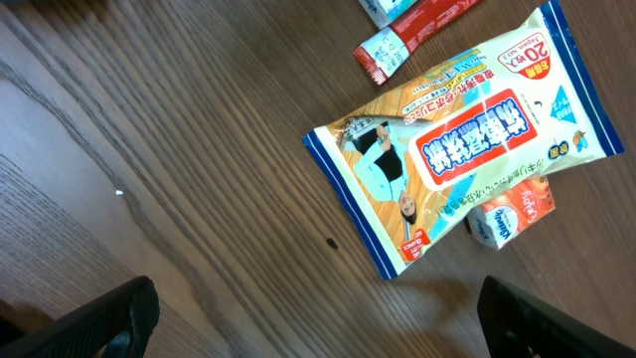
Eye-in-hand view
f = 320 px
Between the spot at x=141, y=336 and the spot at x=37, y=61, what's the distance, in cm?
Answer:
About 21.7 cm, straight-line.
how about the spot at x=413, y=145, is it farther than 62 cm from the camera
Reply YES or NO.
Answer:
NO
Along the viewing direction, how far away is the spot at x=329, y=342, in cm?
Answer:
29.1 cm from the camera.
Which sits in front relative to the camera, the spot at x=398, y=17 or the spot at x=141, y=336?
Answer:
The spot at x=141, y=336 is nearer.
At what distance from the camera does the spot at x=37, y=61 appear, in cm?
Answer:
It's 20.8 cm away.
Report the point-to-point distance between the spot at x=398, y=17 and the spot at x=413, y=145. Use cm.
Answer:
That's roughly 9.9 cm.
